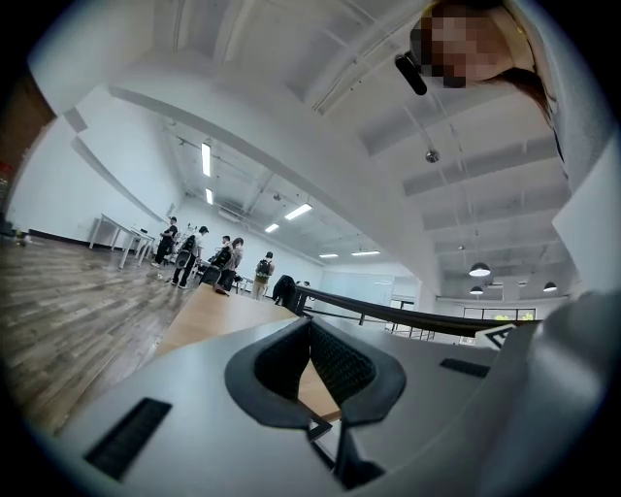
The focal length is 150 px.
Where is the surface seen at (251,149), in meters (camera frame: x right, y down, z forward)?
(-0.695, -1.158, 1.489)

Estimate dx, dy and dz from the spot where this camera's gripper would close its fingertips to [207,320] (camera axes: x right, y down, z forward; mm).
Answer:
(-427, 245, 377)

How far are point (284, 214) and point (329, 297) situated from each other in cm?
523.0

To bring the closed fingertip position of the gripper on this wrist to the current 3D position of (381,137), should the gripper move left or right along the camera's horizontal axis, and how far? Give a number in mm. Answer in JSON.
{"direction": "right", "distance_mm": 1340}

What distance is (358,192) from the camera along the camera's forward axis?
7.688 ft

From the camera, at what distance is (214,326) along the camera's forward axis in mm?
471

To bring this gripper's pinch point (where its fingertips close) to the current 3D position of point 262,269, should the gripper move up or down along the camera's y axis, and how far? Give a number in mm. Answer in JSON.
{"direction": "down", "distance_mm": 507}

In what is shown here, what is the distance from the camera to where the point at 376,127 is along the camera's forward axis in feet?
6.83

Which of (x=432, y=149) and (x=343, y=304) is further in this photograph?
(x=432, y=149)

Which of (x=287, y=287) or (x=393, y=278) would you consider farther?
(x=393, y=278)

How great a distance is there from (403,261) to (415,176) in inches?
81.55

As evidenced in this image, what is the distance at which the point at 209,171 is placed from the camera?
10.385ft

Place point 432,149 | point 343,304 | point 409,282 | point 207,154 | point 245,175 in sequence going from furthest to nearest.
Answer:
point 409,282 > point 245,175 > point 207,154 > point 432,149 > point 343,304

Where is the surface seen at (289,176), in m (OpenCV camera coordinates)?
(-0.271, -0.931, 1.796)

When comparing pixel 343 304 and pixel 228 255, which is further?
pixel 228 255

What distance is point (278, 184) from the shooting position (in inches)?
165.40

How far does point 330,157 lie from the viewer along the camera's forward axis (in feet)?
6.66

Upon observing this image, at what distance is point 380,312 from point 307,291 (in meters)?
0.80

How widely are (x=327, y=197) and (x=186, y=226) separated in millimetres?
5996

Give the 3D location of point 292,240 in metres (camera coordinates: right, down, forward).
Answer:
(-0.781, -0.311, 6.368)

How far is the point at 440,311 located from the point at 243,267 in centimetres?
943.5

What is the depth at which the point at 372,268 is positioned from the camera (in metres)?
5.94

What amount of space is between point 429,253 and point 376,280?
2258mm

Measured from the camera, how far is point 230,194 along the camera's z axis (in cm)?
517.1

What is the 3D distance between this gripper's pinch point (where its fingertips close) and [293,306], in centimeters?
152.7

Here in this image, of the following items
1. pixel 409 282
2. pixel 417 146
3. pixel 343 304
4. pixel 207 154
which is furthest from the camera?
pixel 409 282

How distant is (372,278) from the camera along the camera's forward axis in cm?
576.5
